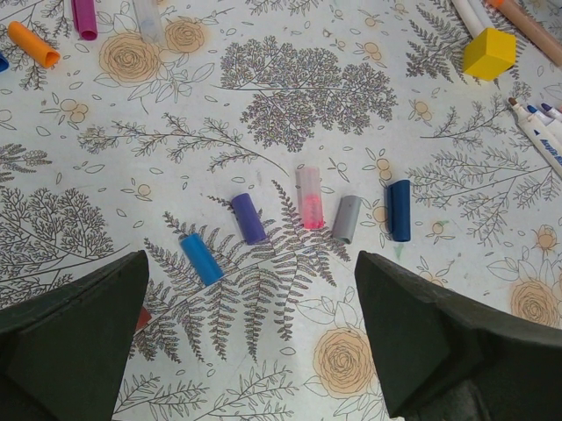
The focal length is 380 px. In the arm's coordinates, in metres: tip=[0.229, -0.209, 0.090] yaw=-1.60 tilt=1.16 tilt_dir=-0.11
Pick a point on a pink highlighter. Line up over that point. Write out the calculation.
Pink highlighter: at (308, 173)
Spot straight below the gripper: (223, 282)
Gap right in the image ≈ 0.053 m
Gap up in the image ≈ 0.071 m
Image right, in the arm's axes = (cos(yaw), sin(yaw)) = (cos(-1.60), sin(-1.60)) = (-0.029, -1.000)
Image up, in the arm's axes = (-sin(yaw), cos(yaw)) = (1.000, -0.029)
Move = gap right × image right + gap up × image up = 0.053 × (-0.029, -1.000) + 0.071 × (1.000, -0.029) = (0.069, -0.055) m
Goal = tip + move = (0.229, -0.209) + (0.069, -0.055) = (0.298, -0.264) m
Length of the move = √(0.069² + (-0.055)²) = 0.088 m
Lined up before the move (within 0.02 m)? 0.088 ≥ 0.02, so no
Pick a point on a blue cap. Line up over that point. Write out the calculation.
Blue cap: at (191, 243)
Spot straight below the gripper: (223, 282)
Gap right in the image ≈ -0.020 m
Gap up in the image ≈ 0.021 m
Image right, in the arm's axes = (cos(yaw), sin(yaw)) = (cos(-1.60), sin(-1.60)) = (-0.029, -1.000)
Image up, in the arm's axes = (-sin(yaw), cos(yaw)) = (1.000, -0.029)
Move = gap right × image right + gap up × image up = -0.020 × (-0.029, -1.000) + 0.021 × (1.000, -0.029) = (0.022, 0.019) m
Goal = tip + move = (0.229, -0.209) + (0.022, 0.019) = (0.251, -0.190) m
Length of the move = √(0.022² + 0.019²) = 0.029 m
Lined up before the move (within 0.02 m)? 0.029 ≥ 0.02, so no
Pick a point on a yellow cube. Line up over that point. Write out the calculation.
Yellow cube: at (492, 48)
Spot straight below the gripper: (223, 282)
Gap right in the image ≈ 0.193 m
Gap up in the image ≈ 0.175 m
Image right, in the arm's axes = (cos(yaw), sin(yaw)) = (cos(-1.60), sin(-1.60)) = (-0.029, -1.000)
Image up, in the arm's axes = (-sin(yaw), cos(yaw)) = (1.000, -0.029)
Move = gap right × image right + gap up × image up = 0.193 × (-0.029, -1.000) + 0.175 × (1.000, -0.029) = (0.169, -0.198) m
Goal = tip + move = (0.229, -0.209) + (0.169, -0.198) = (0.398, -0.407) m
Length of the move = √(0.169² + (-0.198)²) = 0.260 m
Lined up before the move (within 0.02 m)? 0.260 ≥ 0.02, so no
